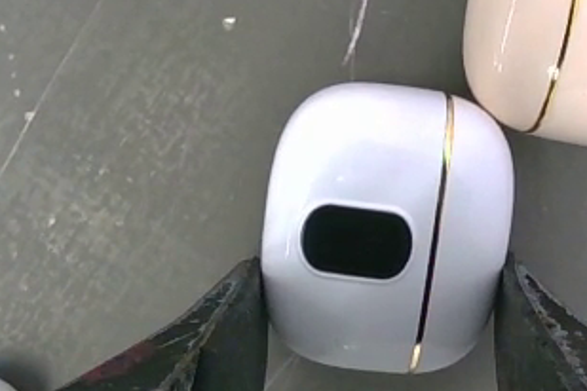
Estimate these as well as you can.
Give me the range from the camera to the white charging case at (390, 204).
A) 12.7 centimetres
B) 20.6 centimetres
A

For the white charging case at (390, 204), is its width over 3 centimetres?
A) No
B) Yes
B

